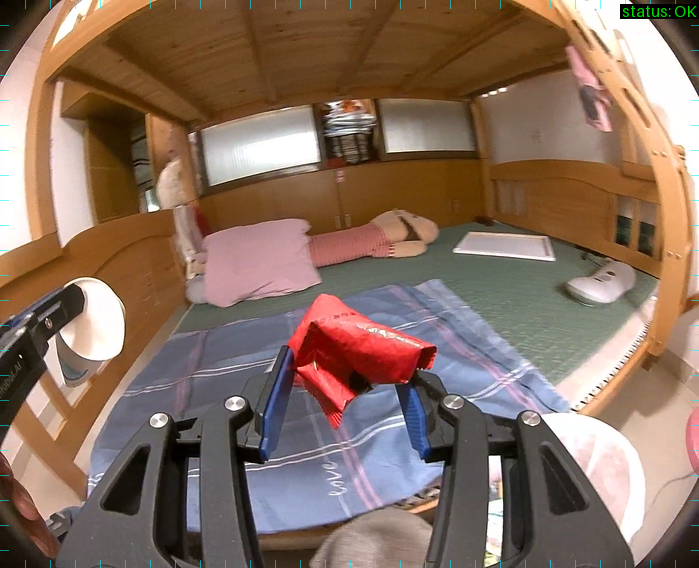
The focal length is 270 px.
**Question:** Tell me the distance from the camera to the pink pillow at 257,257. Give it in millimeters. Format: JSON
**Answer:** {"result_mm": 1099}

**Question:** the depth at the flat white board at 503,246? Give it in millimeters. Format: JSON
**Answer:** {"result_mm": 1160}

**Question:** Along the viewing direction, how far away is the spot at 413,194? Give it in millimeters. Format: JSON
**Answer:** {"result_mm": 1619}

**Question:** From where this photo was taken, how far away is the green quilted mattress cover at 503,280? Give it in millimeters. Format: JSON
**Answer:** {"result_mm": 853}

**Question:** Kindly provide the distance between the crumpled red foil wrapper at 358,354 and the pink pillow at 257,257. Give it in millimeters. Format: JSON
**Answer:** {"result_mm": 1080}

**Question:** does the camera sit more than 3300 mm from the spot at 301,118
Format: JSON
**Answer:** {"result": false}

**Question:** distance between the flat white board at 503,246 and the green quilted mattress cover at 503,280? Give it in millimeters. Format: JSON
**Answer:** {"result_mm": 408}

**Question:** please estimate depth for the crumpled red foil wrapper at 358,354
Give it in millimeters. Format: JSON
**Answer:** {"result_mm": 99}

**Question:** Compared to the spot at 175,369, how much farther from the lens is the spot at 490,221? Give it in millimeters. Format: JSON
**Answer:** {"result_mm": 976}

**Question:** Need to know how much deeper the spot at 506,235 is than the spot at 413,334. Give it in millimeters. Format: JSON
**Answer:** {"result_mm": 670}

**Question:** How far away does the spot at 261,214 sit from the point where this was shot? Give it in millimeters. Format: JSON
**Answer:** {"result_mm": 1505}

